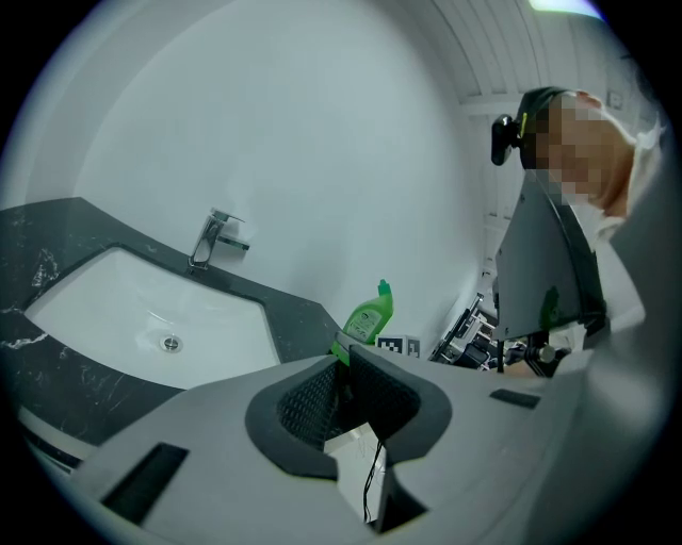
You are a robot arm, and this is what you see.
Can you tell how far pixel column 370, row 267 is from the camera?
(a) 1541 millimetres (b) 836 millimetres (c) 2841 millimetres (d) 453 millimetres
(b)
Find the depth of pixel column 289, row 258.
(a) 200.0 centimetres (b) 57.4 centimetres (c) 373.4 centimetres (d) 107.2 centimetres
(b)
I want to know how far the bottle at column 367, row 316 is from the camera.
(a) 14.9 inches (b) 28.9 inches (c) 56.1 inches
(a)
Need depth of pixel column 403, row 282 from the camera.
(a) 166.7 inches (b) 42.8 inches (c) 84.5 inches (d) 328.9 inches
(b)
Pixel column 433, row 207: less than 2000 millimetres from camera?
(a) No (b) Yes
(b)
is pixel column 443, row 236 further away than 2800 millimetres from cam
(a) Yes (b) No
(b)
